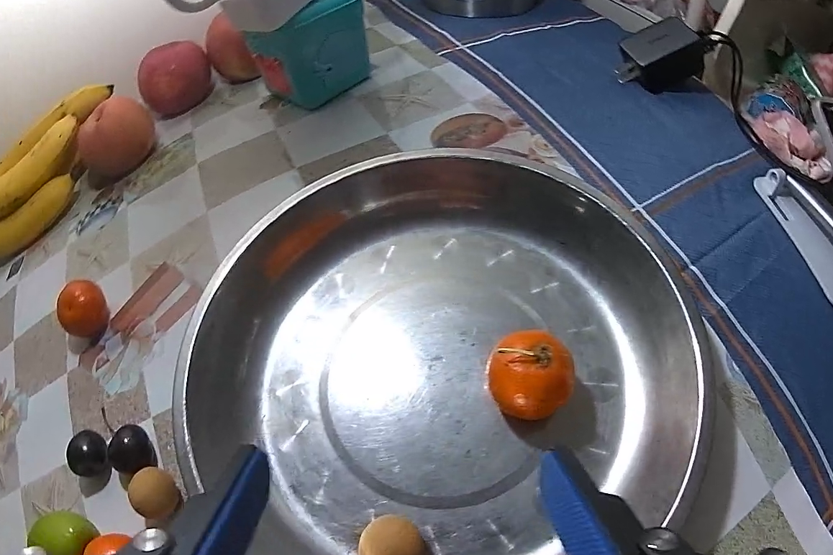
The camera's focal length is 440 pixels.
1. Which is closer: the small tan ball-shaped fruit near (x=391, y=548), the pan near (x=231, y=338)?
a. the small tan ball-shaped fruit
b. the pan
a. the small tan ball-shaped fruit
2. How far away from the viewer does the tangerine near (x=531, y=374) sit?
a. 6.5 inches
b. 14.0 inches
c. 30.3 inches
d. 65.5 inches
a. 6.5 inches
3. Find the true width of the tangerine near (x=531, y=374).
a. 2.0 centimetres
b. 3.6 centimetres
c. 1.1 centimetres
b. 3.6 centimetres
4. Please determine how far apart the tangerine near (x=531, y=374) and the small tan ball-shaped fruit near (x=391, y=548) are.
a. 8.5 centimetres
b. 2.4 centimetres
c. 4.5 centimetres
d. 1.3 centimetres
a. 8.5 centimetres
